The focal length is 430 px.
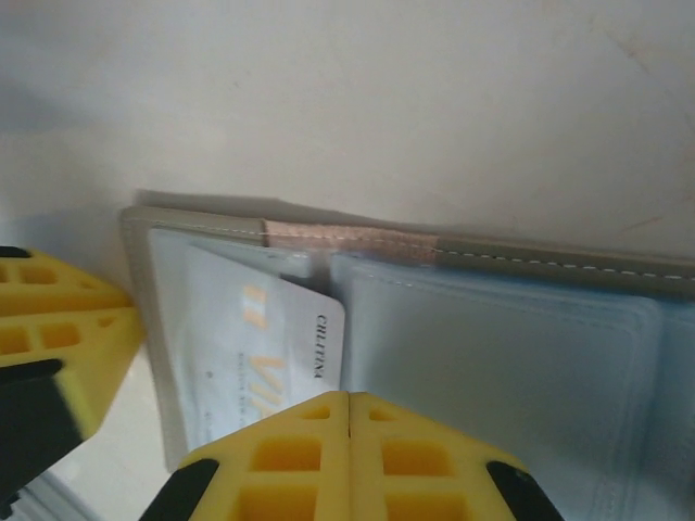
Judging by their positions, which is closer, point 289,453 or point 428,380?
point 289,453

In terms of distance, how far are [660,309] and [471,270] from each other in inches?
1.33

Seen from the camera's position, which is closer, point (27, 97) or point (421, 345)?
point (421, 345)

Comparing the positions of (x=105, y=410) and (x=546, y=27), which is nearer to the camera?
(x=546, y=27)

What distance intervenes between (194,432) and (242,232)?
0.086 meters

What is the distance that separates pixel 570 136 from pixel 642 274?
0.028 meters

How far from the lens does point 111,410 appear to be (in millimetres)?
189

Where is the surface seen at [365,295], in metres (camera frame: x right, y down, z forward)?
(0.005, 0.009, 0.104)

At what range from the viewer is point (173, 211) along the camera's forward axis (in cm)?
12.9

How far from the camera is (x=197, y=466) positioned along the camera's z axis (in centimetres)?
6.2

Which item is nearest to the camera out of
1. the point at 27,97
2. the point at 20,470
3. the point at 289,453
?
the point at 289,453

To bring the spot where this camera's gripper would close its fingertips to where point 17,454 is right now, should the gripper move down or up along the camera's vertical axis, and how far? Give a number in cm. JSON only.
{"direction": "down", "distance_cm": 2.0}

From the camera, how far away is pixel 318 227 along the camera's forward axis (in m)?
0.106

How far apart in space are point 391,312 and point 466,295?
1.8 centimetres

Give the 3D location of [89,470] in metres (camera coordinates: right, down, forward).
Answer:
(-0.133, 0.109, 0.220)

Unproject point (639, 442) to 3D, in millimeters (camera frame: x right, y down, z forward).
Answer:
(58, 36, 84)

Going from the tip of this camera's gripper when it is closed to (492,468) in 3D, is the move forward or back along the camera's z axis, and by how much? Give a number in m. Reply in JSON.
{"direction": "back", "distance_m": 0.032}

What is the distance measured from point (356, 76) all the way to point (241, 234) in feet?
0.170

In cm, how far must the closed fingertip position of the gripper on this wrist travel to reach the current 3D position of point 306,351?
2.5

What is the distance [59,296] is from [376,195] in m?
0.113

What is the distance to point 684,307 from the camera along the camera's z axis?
0.242 ft

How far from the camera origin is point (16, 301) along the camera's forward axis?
5.18 inches

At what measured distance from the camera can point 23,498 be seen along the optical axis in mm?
274

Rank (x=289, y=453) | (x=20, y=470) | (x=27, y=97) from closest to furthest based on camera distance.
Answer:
1. (x=289, y=453)
2. (x=20, y=470)
3. (x=27, y=97)

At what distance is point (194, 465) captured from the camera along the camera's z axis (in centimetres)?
6.2

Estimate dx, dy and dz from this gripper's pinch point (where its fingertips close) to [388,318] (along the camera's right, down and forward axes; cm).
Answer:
(0.9, -2.0, 0.9)

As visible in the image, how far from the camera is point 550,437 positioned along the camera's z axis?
0.092 m
